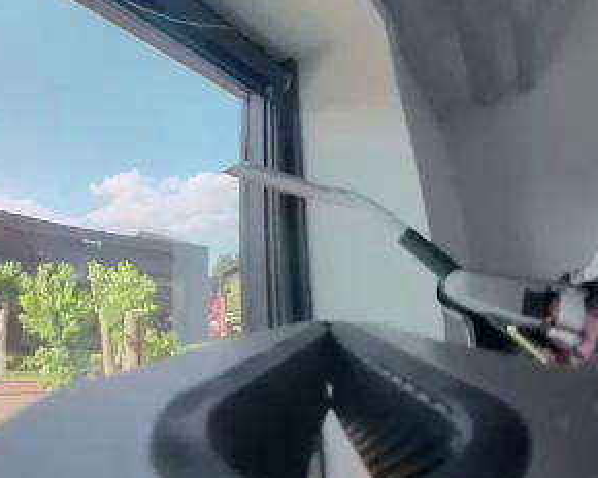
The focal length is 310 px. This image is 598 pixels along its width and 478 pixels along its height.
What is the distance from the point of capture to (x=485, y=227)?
111.5 centimetres

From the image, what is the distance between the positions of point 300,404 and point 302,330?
24 mm

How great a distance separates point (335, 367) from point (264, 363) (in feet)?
0.113

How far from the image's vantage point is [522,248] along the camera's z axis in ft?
3.400

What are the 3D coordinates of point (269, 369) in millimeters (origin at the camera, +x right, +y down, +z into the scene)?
(-8, 35, 82)

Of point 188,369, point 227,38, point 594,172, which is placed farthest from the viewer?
point 594,172

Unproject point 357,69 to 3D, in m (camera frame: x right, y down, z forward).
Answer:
(0.122, -0.350, 0.573)

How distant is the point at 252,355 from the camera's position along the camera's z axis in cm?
8.6

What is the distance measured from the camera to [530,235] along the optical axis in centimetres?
101.9

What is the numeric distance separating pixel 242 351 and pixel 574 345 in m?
0.237

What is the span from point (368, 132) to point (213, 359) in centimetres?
55.2

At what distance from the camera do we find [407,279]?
0.507m

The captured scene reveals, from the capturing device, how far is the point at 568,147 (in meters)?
0.921

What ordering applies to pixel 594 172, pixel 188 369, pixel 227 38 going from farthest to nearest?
pixel 594 172
pixel 227 38
pixel 188 369

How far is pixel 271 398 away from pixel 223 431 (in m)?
0.019

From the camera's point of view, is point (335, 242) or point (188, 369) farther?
point (335, 242)

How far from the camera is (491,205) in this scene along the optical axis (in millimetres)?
1102

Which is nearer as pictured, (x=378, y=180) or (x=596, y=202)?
(x=378, y=180)

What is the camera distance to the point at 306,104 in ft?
2.089

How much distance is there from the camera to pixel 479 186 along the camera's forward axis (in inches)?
44.41

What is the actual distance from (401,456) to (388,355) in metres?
0.031

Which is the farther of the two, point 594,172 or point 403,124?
point 594,172

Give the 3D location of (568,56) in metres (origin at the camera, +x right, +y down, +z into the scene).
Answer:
(1.102, -0.689, 0.864)
